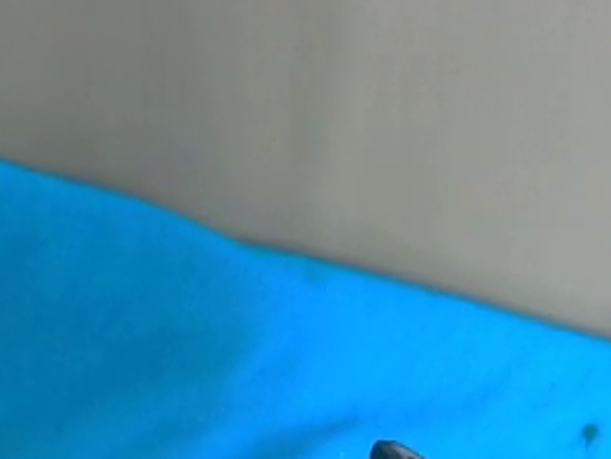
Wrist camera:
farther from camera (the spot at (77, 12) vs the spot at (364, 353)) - The spot at (364, 353).
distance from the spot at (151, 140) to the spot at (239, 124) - 1.9 cm.
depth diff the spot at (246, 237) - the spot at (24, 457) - 2.9 cm.
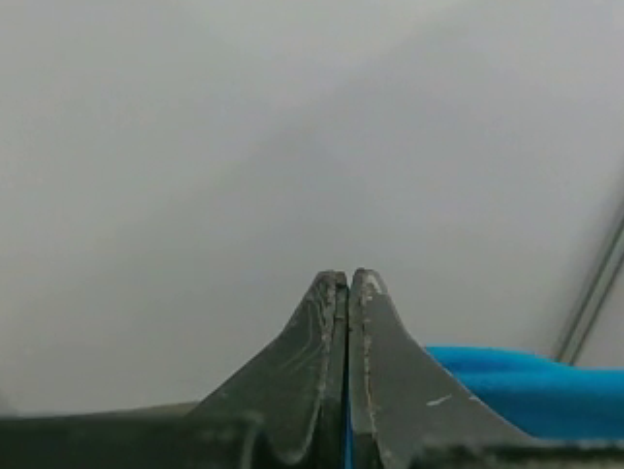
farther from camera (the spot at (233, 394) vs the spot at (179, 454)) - The spot at (233, 394).
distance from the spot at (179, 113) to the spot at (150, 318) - 24.6 cm.
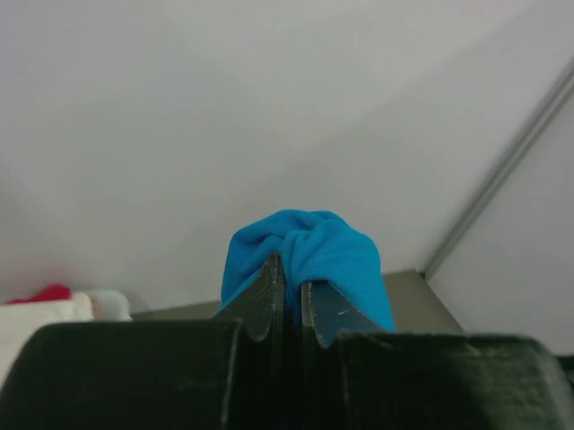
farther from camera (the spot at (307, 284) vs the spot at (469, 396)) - The spot at (307, 284).
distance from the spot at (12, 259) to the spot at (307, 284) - 60.3 cm.
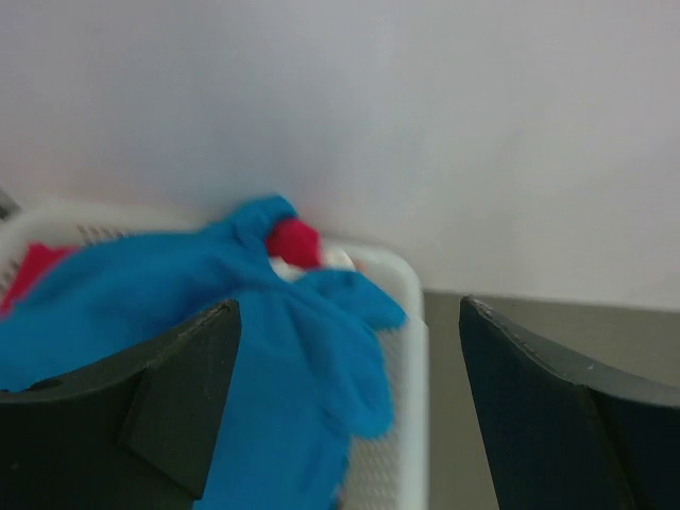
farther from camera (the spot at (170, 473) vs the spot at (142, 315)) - The spot at (142, 315).
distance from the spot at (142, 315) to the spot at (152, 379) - 12.8 cm.
